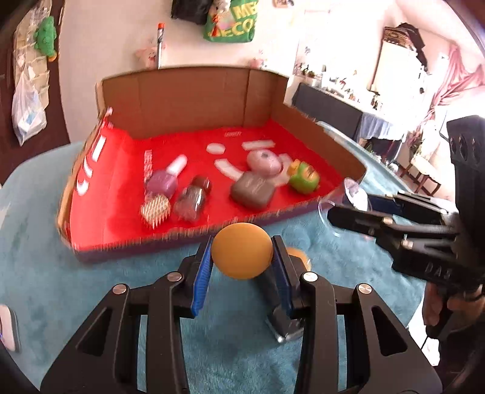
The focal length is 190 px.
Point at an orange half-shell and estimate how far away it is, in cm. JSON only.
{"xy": [242, 250], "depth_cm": 10.4}
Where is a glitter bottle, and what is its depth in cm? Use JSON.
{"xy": [192, 202], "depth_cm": 18.6}
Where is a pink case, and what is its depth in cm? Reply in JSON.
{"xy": [264, 162], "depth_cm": 26.0}
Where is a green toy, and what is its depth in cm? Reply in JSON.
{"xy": [303, 179], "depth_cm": 23.6}
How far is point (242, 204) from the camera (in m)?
0.220
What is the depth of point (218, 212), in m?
0.210
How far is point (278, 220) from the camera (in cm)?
20.1
